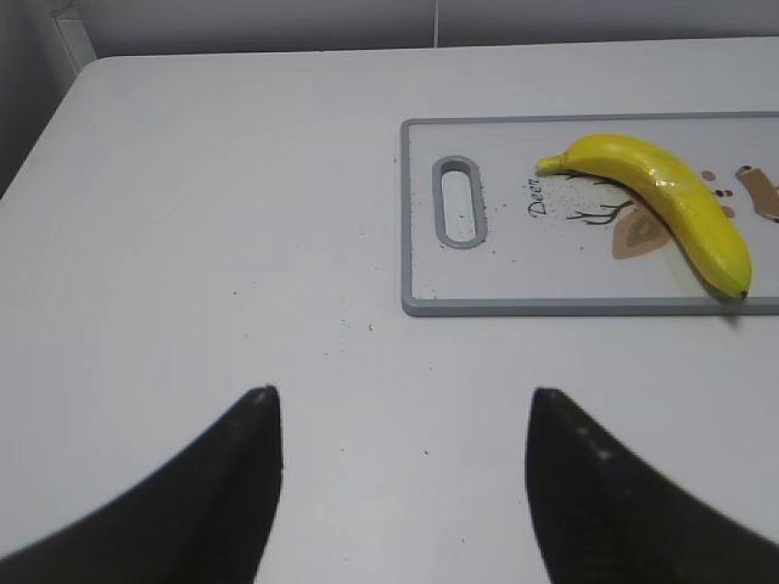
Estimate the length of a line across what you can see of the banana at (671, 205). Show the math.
True size ≈ 15.8 cm
Endpoints: (573, 143), (749, 256)
Size in the image = √((749 − 573)² + (256 − 143)²) = 209 px
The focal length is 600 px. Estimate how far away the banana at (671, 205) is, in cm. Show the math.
Depth = focal length × true size / size in the image = 600 × 15.8 / 209 = 45.4 cm
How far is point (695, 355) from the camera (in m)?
0.39
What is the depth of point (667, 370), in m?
0.39
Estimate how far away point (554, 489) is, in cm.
10.3
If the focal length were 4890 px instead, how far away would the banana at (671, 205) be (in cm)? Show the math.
Depth = focal length × true size / size in the image = 4890 × 15.8 / 209 = 369.7 cm
